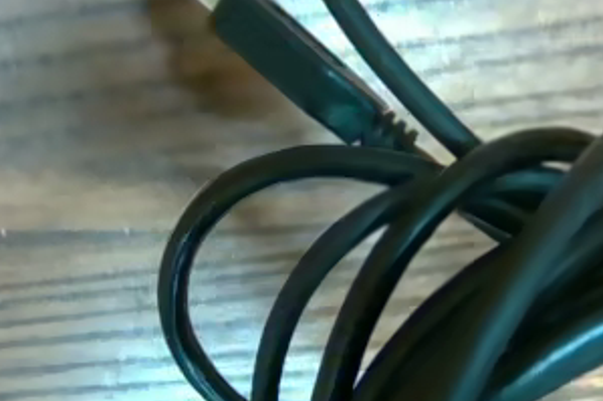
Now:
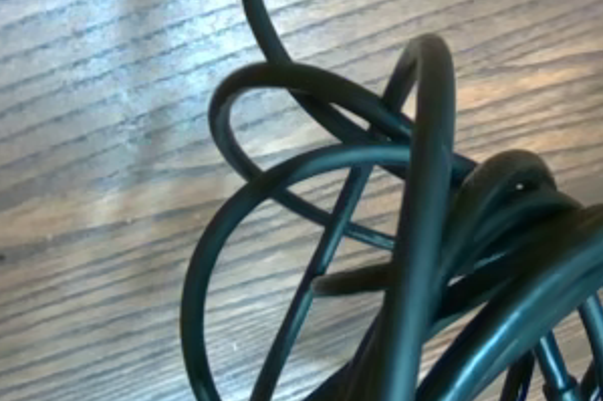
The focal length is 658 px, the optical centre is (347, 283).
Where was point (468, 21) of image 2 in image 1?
out of view
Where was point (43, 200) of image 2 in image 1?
[3, 176]
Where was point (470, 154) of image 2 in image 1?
out of view
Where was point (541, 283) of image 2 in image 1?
moved
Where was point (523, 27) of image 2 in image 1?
out of view
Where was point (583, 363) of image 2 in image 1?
out of view
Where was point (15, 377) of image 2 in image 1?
out of view
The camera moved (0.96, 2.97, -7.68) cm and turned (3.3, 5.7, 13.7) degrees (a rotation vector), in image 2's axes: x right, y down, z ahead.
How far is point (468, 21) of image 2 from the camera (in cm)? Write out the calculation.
Same point in image 1: out of view, so can't triangulate
Estimated depth ≈ 24.0 cm
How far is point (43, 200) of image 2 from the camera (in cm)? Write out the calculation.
Same point in image 1: (3, 176)
Lens distortion: small
With the camera's turn undone = (3, 176) rotated by (-3.3, -5.7, -13.7) degrees = (-95, 306)
Parallax in x = -95 - 43 = -138 px
Pixels from centre = -95 - 347 = -442 px
Depth = (focal length * move right - pixels from centre * move ahead) / parallax = (658 * 0.96 - (-442) * (-7.68)) / (-138) = (631.68 - 3394.56) / (-138) = -2762.88 / (-138) = 20.0 cm
